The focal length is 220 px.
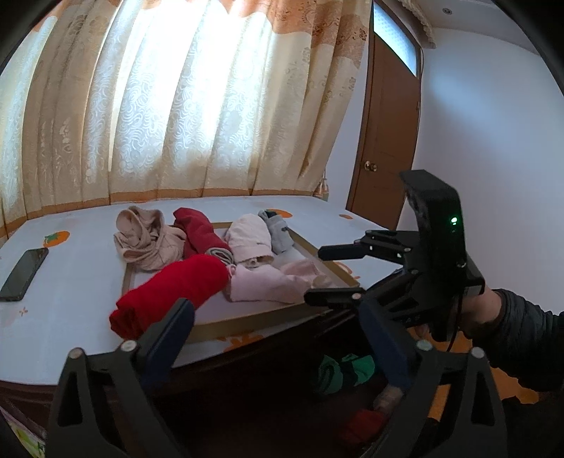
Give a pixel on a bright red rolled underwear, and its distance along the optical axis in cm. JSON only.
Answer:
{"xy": [169, 289], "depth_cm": 15.6}

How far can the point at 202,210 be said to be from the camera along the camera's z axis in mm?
541

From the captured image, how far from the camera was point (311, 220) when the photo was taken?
0.593 meters

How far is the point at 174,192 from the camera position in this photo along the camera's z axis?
1.936 ft

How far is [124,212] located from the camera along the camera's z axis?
230 millimetres

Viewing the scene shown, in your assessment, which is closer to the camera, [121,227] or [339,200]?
[121,227]

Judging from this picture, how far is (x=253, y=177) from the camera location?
71.3 cm

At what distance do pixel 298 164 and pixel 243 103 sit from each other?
12.09 inches

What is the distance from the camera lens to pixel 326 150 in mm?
790

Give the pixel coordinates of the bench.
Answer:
(70, 282)

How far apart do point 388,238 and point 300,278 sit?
112 millimetres

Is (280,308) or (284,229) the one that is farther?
(284,229)

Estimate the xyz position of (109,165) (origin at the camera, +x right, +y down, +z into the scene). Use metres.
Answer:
(-0.459, -0.207, 0.434)

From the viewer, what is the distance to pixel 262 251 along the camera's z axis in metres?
0.307

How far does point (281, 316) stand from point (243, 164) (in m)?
0.556

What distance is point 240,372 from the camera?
0.629 feet

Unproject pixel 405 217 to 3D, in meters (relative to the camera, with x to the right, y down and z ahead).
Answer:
(1.084, -0.197, 1.574)

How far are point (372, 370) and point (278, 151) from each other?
2.208 ft

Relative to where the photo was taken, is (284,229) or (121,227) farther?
(284,229)
